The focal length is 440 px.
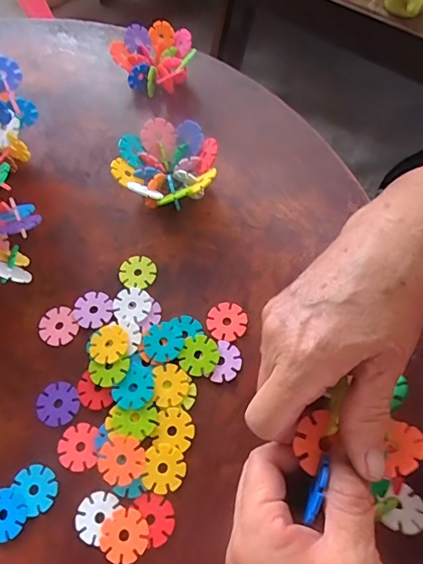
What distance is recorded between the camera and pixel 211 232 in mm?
391

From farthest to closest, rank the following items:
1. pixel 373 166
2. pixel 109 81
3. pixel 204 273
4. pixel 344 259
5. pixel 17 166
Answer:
pixel 373 166
pixel 109 81
pixel 17 166
pixel 204 273
pixel 344 259

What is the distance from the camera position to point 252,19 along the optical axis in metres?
0.949

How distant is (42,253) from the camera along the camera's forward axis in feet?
1.281

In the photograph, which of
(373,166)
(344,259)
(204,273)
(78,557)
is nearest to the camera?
(344,259)

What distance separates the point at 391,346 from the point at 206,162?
9.64 inches

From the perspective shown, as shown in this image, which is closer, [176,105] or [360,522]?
[360,522]

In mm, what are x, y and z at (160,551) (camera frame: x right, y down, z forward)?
(-33, 176, 289)

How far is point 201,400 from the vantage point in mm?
330

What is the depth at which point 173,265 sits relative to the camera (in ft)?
1.248

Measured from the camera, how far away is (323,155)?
417 mm

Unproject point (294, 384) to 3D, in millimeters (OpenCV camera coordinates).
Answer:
(37, 46, 199)

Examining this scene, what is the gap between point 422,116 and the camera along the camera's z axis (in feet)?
3.359

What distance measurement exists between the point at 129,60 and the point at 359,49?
22.36 inches

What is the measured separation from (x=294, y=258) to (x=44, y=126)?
289 millimetres

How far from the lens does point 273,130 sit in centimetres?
43.1

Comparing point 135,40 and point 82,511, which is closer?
point 82,511

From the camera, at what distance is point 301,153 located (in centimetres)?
41.8

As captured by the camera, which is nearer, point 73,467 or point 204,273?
point 73,467

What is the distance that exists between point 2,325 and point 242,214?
224 millimetres

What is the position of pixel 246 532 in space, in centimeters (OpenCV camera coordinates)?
(1.5, 11.0, 19.4)

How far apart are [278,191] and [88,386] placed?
235 millimetres

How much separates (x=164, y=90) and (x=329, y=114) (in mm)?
760
